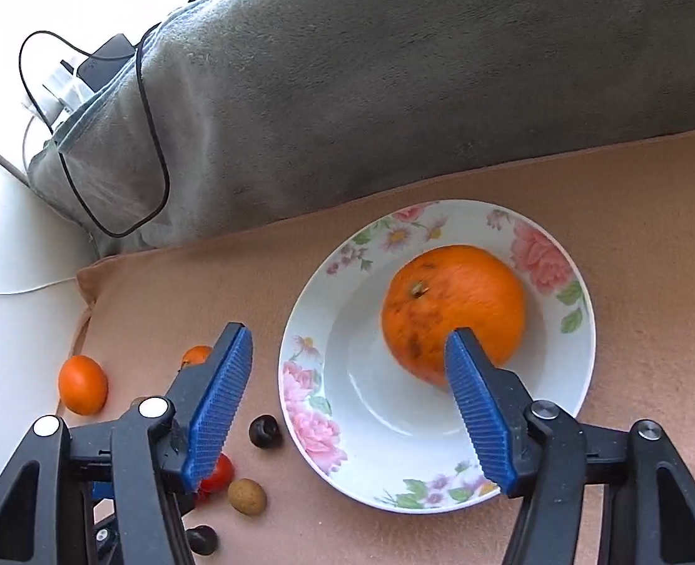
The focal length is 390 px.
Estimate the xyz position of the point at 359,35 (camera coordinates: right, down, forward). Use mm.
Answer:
(6, -120, 160)

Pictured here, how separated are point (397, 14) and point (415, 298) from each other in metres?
0.14

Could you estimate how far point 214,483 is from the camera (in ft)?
0.78

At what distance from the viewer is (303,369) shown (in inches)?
9.32

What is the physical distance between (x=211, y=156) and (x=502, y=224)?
0.20 metres

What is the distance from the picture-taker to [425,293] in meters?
0.18

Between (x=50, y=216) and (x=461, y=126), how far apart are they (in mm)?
557

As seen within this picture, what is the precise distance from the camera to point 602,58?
0.466ft

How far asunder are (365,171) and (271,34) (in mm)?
115

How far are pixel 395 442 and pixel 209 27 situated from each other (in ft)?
0.83

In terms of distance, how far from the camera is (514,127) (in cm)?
20.3

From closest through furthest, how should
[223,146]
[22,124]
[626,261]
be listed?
[626,261]
[223,146]
[22,124]

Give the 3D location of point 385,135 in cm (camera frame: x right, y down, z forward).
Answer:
(2.3, -8.9, 22.1)

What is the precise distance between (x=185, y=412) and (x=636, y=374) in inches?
7.85

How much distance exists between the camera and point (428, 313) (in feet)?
0.56

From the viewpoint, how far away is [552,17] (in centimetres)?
13.0

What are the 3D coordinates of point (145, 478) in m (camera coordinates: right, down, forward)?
(-0.035, 0.036, 0.055)

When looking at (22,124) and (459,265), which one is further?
(22,124)

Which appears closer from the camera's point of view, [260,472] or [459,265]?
[459,265]

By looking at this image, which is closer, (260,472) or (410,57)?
(410,57)

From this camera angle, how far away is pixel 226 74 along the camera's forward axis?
0.611ft

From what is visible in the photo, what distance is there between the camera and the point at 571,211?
0.667 feet

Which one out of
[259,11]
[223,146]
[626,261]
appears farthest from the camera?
[223,146]
